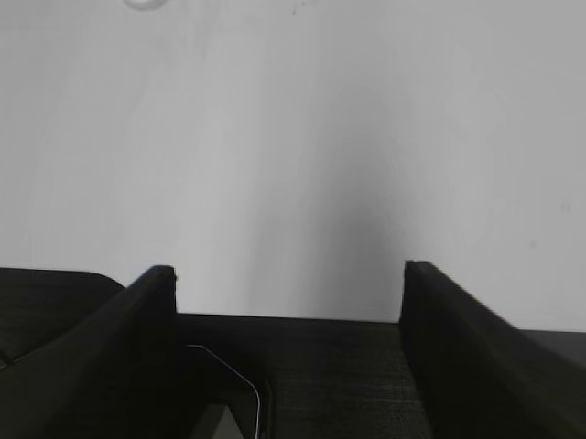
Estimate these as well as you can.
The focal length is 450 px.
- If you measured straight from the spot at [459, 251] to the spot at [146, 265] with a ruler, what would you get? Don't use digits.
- Twenty-one centimetres.
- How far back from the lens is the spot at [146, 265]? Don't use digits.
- Thirty centimetres.
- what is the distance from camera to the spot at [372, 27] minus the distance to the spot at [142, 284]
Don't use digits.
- Twenty-four centimetres.
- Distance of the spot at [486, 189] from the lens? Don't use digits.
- Thirty-one centimetres.
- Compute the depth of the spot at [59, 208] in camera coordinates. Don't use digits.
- Thirty-one centimetres.
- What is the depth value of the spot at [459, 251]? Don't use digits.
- Thirty-one centimetres.
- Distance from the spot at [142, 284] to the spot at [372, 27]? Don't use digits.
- Twenty-nine centimetres.
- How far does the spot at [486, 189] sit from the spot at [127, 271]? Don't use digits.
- Twenty-five centimetres.
